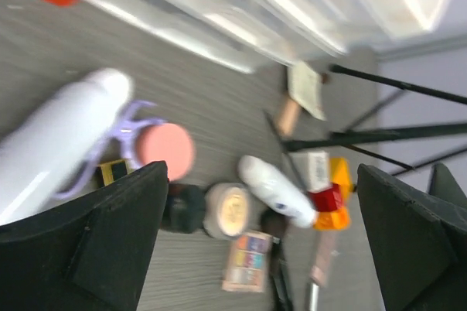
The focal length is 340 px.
Query: How far into the scene is the white bottle at pixel 3,190, counting from the camera? Use inches. Round it.
Result: 7in, roughly.
Query: Is the white bottle at pixel 3,190 on the gripper's line, within 2in? (Y/N)
Result: N
